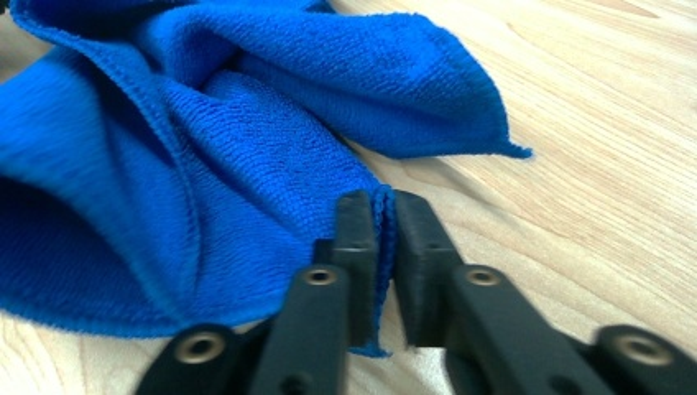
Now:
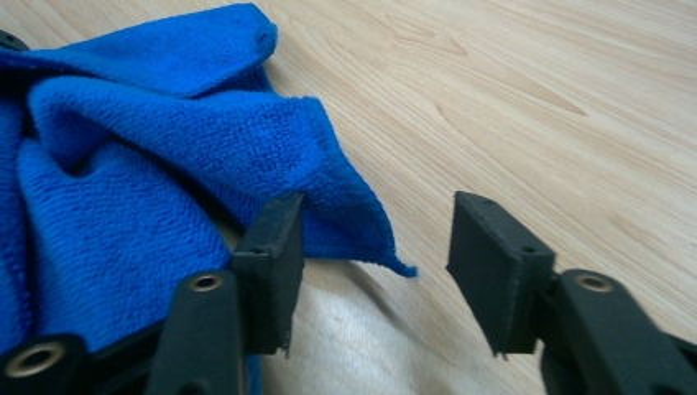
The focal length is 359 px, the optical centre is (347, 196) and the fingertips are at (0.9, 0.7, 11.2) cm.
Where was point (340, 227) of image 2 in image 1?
[449, 124]
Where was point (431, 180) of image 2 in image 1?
[512, 88]
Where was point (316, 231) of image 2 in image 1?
[424, 131]
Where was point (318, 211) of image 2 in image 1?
[436, 105]
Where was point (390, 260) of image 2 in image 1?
[503, 146]
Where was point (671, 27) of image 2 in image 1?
out of view
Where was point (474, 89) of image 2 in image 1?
[539, 4]
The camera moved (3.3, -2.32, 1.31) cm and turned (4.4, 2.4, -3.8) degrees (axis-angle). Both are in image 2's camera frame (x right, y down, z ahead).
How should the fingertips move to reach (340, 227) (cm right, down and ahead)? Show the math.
Same point in image 1: (449, 124)
Lens distortion: small
Corrected for the turn = (449, 124) rotated by (-4.4, -2.4, 3.8) degrees = (435, 159)
Disparity in x = 435 - 340 = 95 px
Pixels from centre = 435 - 347 = 88 px
Depth = (focal length * move right - pixels from centre * move ahead) / disparity = (359 * 3.3 - 88 * 1.31) / 95 = (1184.7 - 115.28) / 95 = 1069.42 / 95 = 11.3 cm
Right of the camera = (x - centre x) * depth / focal length = (340 - 347) * 11.3 / 359 = -0.2 cm
Down from the camera = (y - centre y) * depth / focal length = (227 - 196) * 11.3 / 359 = 1.0 cm
From the fingertips = (right, down, depth) - fingertips = (-0.2, 1.0, 11.3) - (0.9, 0.7, 11.2) = (-1.1, 0.3, 0.1) cm
Between the fingers? yes
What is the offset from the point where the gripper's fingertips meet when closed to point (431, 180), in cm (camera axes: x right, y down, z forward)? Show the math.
Same point in image 1: (512, 88)
Lens distortion: small
Corrected for the turn = (512, 88) rotated by (-4.4, -2.4, 3.8) degrees = (497, 129)
Disparity in x = 497 - 431 = 66 px
Pixels from centre = 497 - 347 = 150 px
Depth = (focal length * move right - pixels from centre * move ahead) / disparity = (359 * 3.3 - 150 * 1.31) / 66 = (1184.7 - 196.5) / 66 = 988.2 / 66 = 15.0 cm
Right of the camera = (x - centre x) * depth / focal length = (431 - 347) * 15.0 / 359 = 3.5 cm
Down from the camera = (y - centre y) * depth / focal length = (180 - 196) * 15.0 / 359 = -0.7 cm
From the fingertips = (right, down, depth) - fingertips = (3.5, -0.7, 15.0) - (0.9, 0.7, 11.2) = (2.6, -1.4, 3.8) cm
Between the fingers? no
